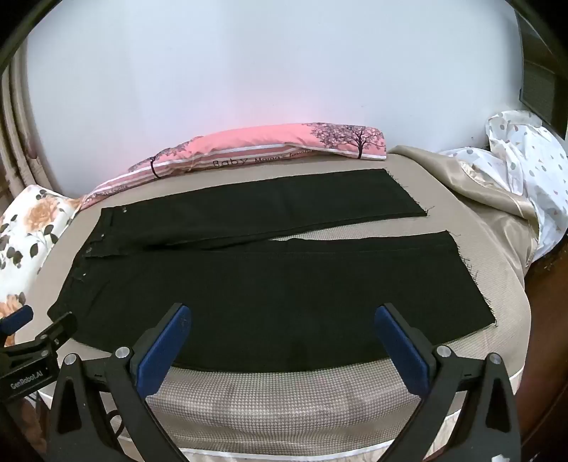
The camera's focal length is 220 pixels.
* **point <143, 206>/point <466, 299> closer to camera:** point <466, 299>
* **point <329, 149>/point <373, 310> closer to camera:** point <373, 310>
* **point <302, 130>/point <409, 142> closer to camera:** point <302, 130>
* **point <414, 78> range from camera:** 50.3 centimetres
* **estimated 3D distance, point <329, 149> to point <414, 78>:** 48.1 centimetres
